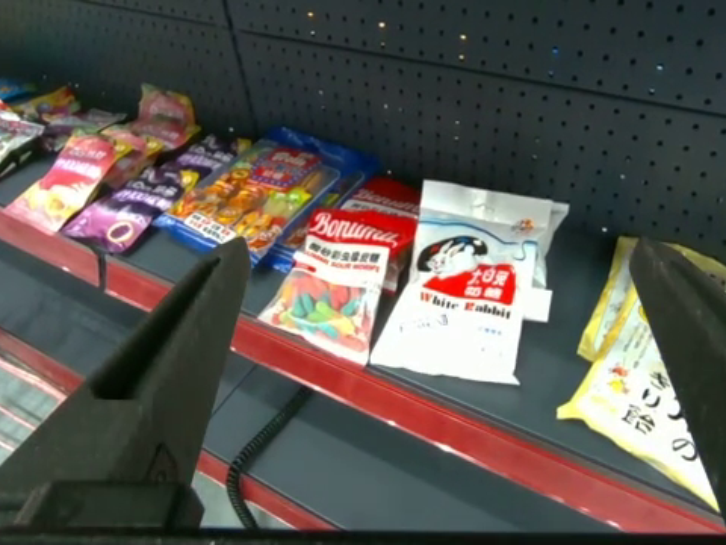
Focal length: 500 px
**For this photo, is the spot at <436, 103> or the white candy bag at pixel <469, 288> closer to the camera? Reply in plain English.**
Looking at the spot at <436, 103> and the white candy bag at pixel <469, 288>, what sits nearer the lens is the white candy bag at pixel <469, 288>.

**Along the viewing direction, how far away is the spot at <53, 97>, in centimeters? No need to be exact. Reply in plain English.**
Looking through the camera, the spot at <53, 97> is about 92 centimeters away.

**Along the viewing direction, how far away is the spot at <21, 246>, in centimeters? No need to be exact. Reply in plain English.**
The spot at <21, 246> lies at roughly 71 centimeters from the camera.

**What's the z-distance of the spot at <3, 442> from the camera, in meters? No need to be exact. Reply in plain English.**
From the lens, the spot at <3, 442> is about 1.00 meters away.

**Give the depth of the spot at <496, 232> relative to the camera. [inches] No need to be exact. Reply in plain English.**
The z-distance from the camera to the spot at <496, 232> is 21 inches.

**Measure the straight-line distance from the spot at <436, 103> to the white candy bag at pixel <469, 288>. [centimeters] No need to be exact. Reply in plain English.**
A straight line from the spot at <436, 103> to the white candy bag at pixel <469, 288> would be 23 centimeters long.

